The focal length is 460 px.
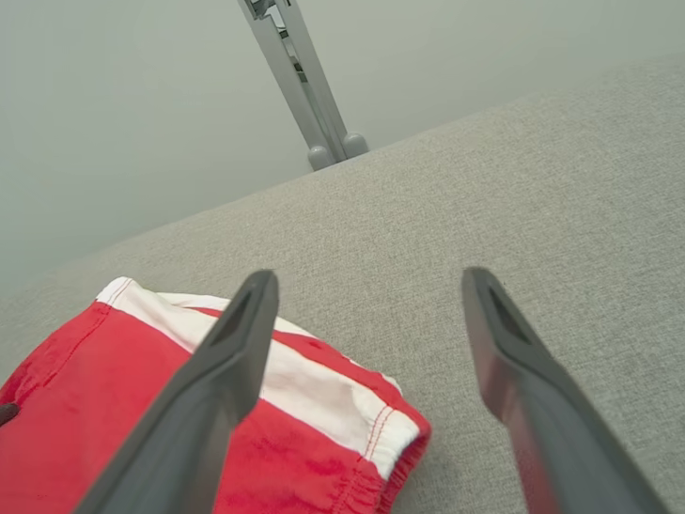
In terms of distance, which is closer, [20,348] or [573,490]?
[573,490]

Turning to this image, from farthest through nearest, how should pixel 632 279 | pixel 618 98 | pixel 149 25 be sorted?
pixel 149 25 → pixel 618 98 → pixel 632 279

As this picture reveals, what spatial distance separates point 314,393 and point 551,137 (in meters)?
0.287

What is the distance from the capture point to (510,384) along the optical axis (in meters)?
0.080

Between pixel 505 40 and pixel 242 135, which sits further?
pixel 242 135

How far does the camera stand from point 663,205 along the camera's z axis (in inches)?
10.83

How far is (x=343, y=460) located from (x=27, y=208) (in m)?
0.948

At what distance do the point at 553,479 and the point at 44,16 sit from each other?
0.890m

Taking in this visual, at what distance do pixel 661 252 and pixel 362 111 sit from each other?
2.057ft

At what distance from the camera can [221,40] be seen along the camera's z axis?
28.63 inches

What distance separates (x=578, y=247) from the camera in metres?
0.273

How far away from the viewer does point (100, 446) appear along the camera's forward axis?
26.9 cm

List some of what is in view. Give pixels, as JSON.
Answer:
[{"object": "garment", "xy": [128, 416]}]

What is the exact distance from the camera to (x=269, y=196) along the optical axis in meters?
0.476

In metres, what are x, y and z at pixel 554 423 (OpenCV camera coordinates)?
(0.032, 0.025, 0.069)

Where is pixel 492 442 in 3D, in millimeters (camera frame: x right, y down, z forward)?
(70, 85, 213)

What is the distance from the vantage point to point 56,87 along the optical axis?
76.2cm

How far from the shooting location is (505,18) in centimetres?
70.5
